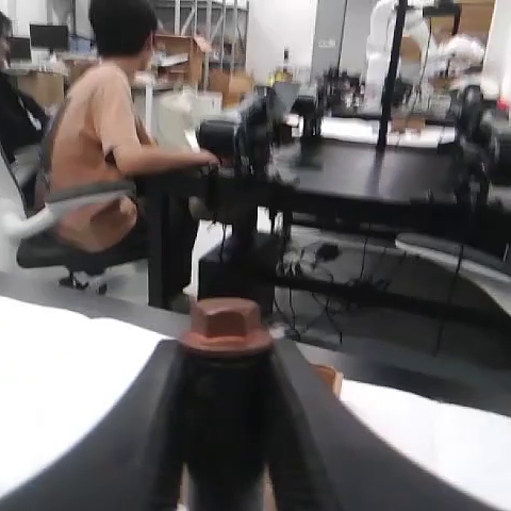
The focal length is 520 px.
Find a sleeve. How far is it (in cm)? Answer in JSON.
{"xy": [113, 106], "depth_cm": 147.7}
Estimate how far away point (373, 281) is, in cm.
227.2
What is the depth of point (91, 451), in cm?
7.4
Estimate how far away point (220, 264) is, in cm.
172.1
